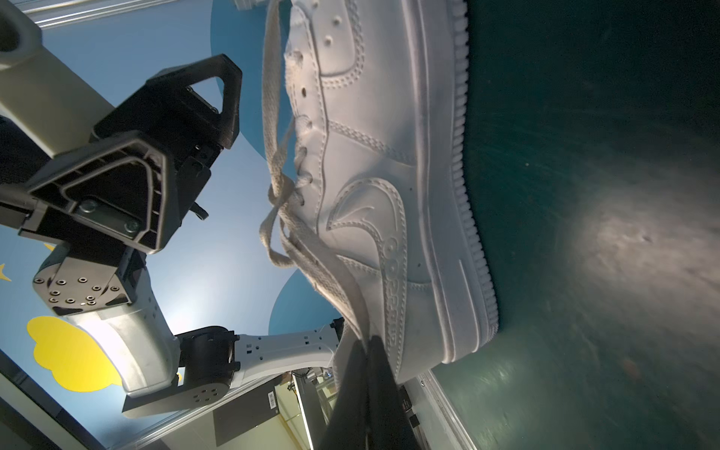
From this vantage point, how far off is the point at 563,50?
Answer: 0.076m
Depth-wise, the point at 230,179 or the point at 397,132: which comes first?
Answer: the point at 397,132
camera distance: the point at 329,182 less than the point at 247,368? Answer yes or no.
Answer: yes
